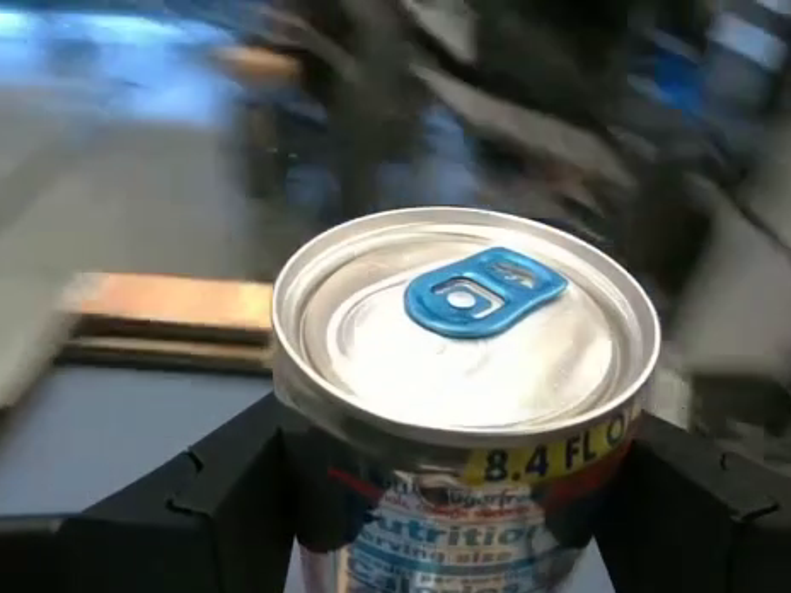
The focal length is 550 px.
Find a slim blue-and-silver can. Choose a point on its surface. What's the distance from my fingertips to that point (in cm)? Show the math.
Where the fingertips would meet: at (437, 409), depth ≈ 11.0 cm
Slim blue-and-silver can: at (467, 324), depth ≈ 8.8 cm
Ahead = object depth − fingertip depth = 8.8 − 11.0 = -2.2 cm
Right of the fingertips ≈ 0.3 cm
Down from the fingertips ≈ -1.7 cm
Distance = √(ahead² + right² + down²) = √((-2.2)² + 0.3² + (-1.7)²) = 2.8 cm
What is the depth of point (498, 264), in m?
0.100
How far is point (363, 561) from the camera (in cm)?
9.0
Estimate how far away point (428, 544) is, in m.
0.084
